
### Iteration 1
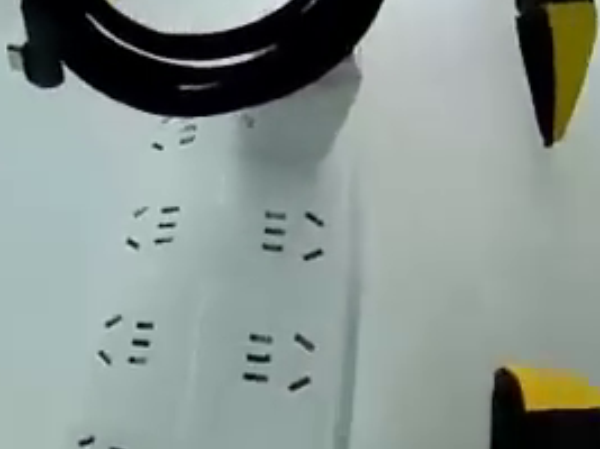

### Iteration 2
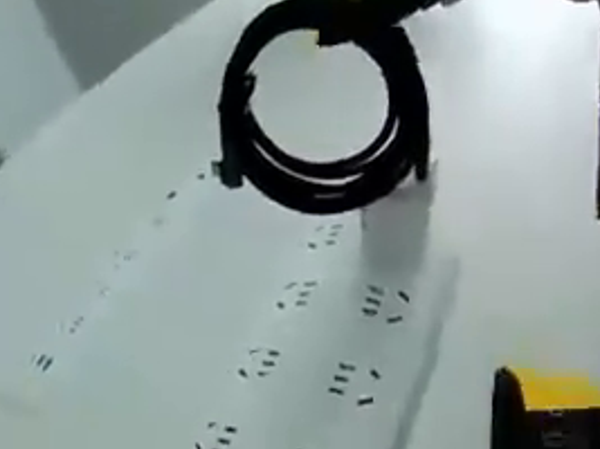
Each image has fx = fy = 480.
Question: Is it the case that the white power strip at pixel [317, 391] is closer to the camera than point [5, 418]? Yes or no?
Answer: Yes

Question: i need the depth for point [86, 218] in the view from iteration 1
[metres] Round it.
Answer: 0.20 m

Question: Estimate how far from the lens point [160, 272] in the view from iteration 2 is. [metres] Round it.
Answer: 0.35 m

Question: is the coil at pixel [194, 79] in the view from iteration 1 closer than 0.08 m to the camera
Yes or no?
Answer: No

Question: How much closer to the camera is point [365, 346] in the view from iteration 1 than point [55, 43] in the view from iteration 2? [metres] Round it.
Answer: 2.28 m

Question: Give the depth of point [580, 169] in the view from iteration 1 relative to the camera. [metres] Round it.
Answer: 0.20 m

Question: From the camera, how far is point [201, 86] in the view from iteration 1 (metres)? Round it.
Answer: 0.14 m

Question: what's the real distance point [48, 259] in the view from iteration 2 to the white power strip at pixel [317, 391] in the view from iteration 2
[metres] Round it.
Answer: 0.33 m

